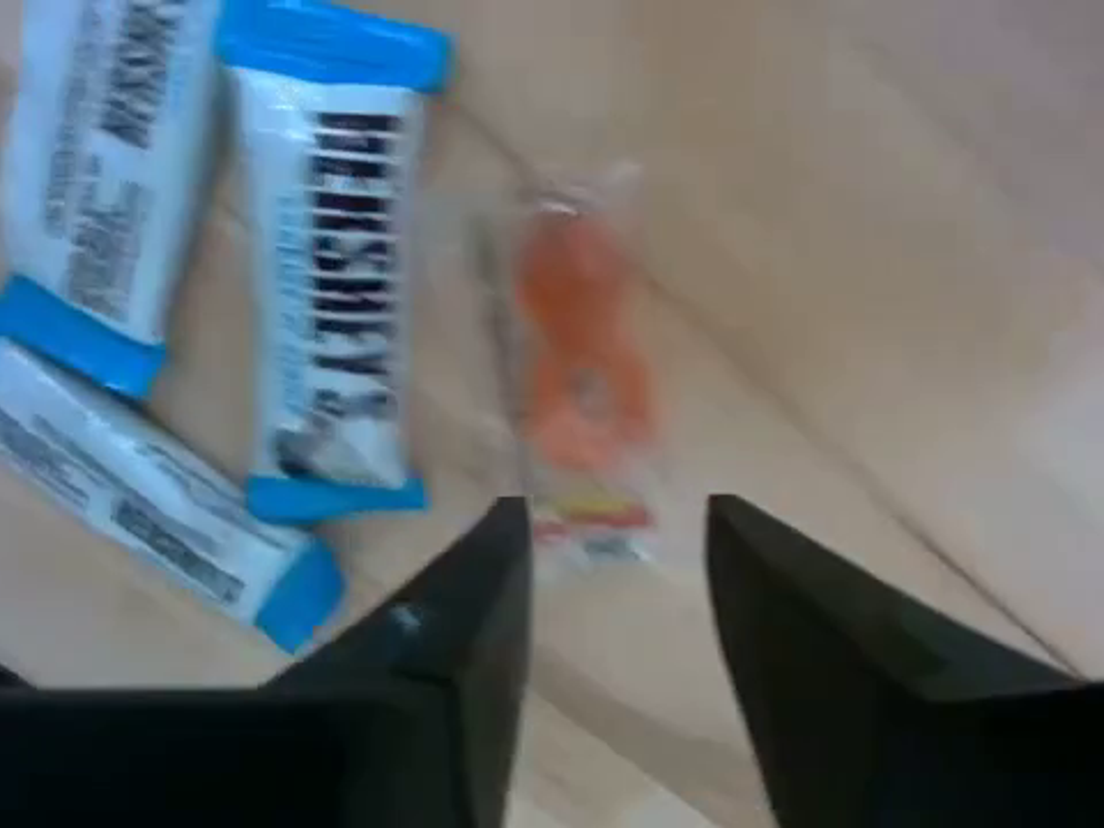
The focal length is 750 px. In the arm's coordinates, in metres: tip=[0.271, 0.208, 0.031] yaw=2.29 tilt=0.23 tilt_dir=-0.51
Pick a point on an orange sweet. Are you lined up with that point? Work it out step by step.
Orange sweet: pixel (583, 366)
Where the gripper would land: (662, 435)
Error right in the picture ~ -0.015 m
Error up in the picture ~ 0.013 m
Picture right, in the arm's axes = (cos(yaw), sin(yaw)) = (cos(2.29), sin(2.29)) = (-0.659, 0.752)
Picture up, in the arm's axes = (-sin(yaw), cos(yaw)) = (-0.752, -0.659)
Move = error right * picture right + error up * picture up = -0.015 * (-0.659, 0.752) + 0.013 * (-0.752, -0.659) = (0.000, -0.020) m
Target = tip + move = (0.271, 0.208) + (0.000, -0.020) = (0.271, 0.188) m
Length of the move = sqrt(0.000**2 + (-0.020)**2) = 0.02000 m
Lined up (within 0.02 m)? 0.02000 >= 0.02, so no
